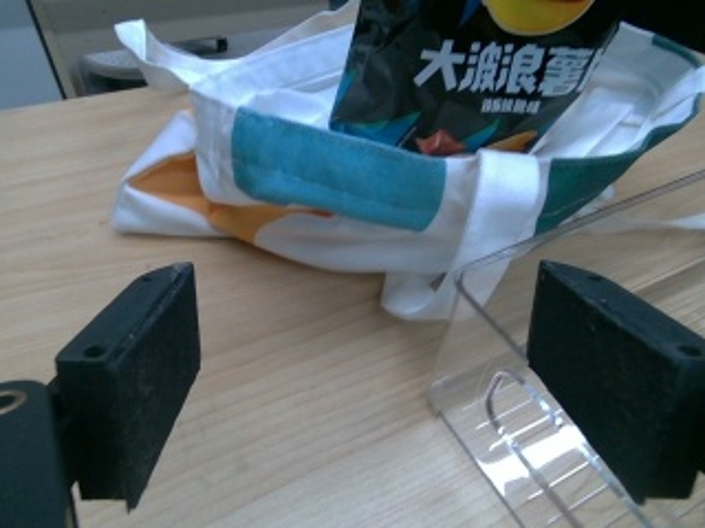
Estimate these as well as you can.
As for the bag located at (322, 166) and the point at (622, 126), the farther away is the point at (622, 126).
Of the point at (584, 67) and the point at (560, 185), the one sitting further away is the point at (584, 67).
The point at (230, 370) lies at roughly 23.2 cm from the camera.
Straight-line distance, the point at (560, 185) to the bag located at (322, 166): 10.1 cm.
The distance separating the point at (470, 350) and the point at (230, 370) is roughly 11.5 cm.
